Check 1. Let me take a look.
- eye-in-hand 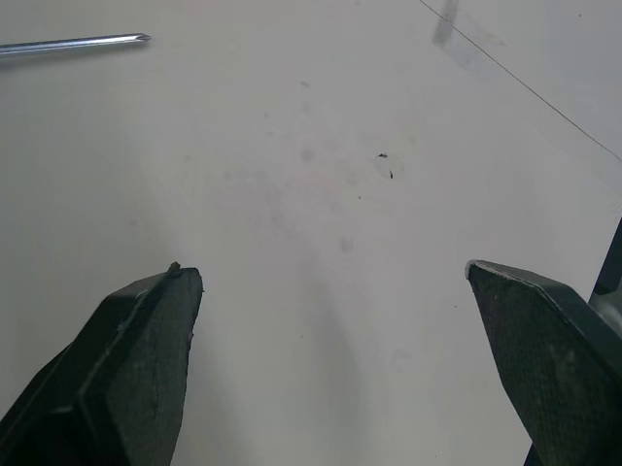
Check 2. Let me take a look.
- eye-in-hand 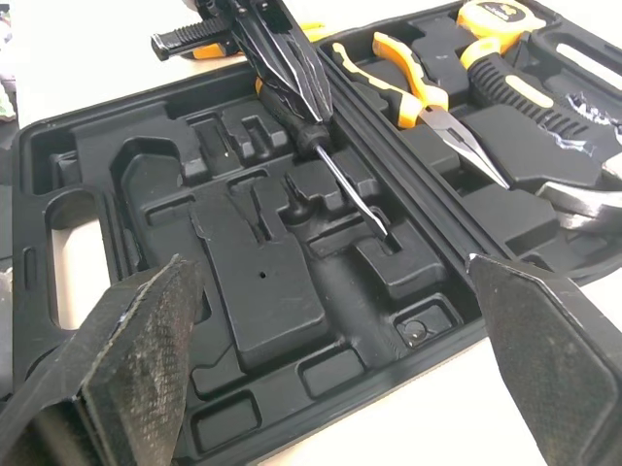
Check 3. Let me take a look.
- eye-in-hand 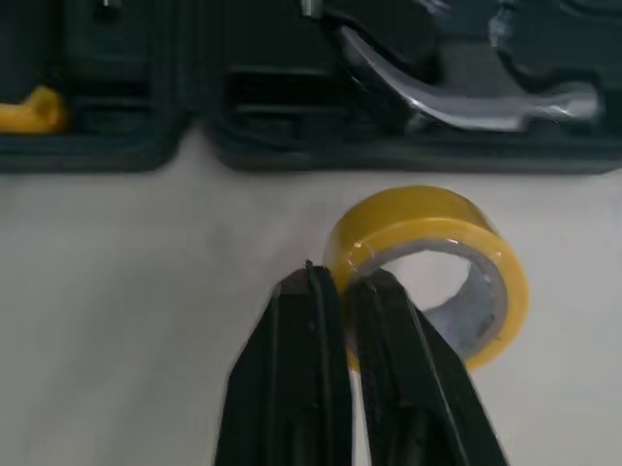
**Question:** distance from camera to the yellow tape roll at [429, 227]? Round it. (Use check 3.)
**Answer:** approx. 0.08 metres

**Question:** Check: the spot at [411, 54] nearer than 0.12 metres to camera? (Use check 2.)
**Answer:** nope

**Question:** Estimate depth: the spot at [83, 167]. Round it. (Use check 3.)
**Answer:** approx. 0.12 metres

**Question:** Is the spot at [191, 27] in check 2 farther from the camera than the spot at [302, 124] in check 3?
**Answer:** yep

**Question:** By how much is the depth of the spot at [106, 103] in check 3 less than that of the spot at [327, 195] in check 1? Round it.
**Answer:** 0.04 metres

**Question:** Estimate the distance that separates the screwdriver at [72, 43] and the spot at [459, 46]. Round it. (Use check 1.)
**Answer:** approx. 0.21 metres

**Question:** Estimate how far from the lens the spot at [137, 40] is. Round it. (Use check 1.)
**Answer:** approx. 0.18 metres

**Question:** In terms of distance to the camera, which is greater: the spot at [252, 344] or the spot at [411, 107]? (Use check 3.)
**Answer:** the spot at [411, 107]

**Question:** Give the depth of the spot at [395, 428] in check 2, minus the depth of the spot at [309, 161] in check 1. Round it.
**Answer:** -0.04 metres

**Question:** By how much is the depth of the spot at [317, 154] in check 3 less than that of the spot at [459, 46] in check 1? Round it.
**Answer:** 0.11 metres

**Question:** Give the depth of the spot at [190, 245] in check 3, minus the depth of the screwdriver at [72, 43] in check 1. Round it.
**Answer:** -0.03 metres

